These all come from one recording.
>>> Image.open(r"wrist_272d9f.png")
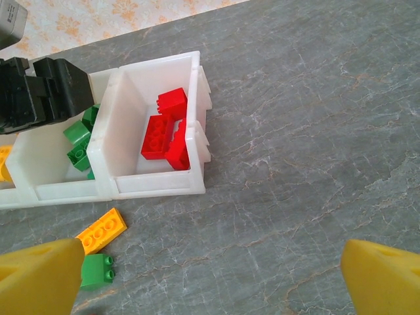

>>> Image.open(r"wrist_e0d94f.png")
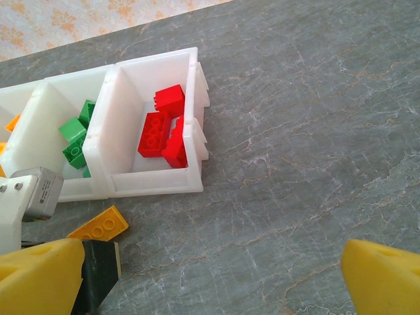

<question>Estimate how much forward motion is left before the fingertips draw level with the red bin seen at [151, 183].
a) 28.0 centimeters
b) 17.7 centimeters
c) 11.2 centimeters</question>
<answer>b</answer>
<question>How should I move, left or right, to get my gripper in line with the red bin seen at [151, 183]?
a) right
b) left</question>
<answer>b</answer>
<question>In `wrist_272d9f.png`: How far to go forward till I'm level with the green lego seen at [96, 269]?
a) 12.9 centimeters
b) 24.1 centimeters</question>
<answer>a</answer>
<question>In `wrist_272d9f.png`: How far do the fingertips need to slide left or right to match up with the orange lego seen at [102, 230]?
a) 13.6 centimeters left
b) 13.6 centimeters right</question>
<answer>a</answer>
